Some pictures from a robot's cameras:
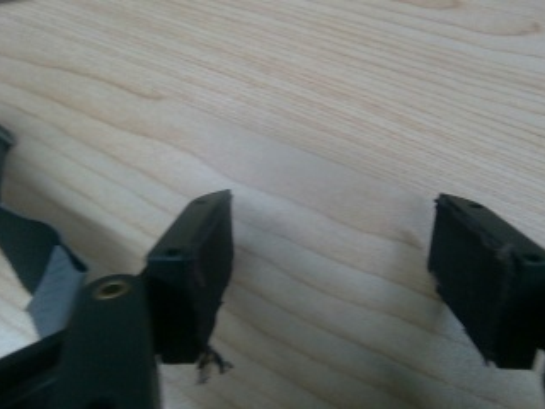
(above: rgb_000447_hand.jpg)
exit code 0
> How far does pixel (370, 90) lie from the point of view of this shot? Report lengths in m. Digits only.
0.134
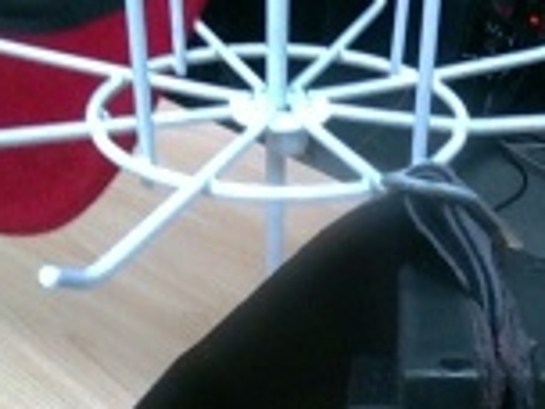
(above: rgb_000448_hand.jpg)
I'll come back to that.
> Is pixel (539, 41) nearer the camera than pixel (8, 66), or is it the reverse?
pixel (8, 66)
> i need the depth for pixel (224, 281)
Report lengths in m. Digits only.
0.487
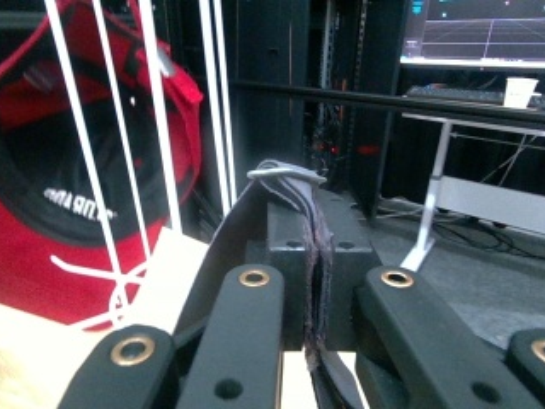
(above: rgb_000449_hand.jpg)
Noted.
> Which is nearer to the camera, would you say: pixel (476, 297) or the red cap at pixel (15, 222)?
red cap at pixel (15, 222)
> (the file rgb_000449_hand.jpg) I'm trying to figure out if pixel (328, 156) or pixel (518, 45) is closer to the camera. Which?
pixel (518, 45)
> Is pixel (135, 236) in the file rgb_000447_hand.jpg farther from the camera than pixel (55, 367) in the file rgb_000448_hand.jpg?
no
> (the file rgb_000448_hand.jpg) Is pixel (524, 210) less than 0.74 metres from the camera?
no
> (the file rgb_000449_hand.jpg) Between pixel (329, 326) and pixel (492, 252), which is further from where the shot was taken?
pixel (492, 252)
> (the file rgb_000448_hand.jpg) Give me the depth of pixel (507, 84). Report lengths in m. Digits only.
1.883
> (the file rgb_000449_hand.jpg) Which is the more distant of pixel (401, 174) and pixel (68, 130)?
pixel (401, 174)
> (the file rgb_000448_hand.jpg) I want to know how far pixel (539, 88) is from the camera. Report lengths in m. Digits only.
2.013
